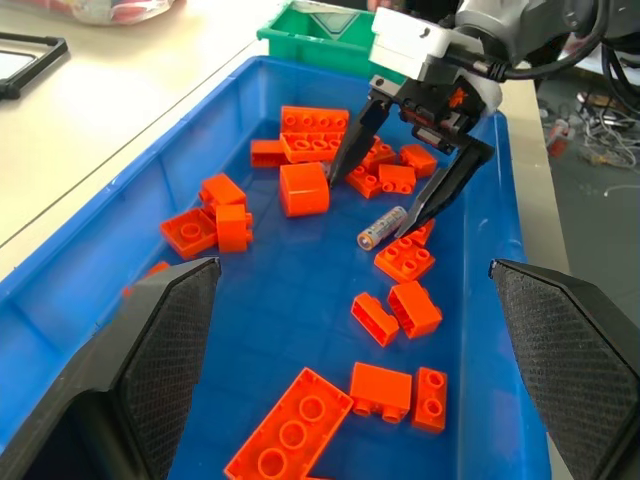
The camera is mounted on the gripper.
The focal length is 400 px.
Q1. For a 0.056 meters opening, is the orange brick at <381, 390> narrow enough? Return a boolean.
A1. True

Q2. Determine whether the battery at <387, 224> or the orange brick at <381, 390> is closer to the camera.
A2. The orange brick.

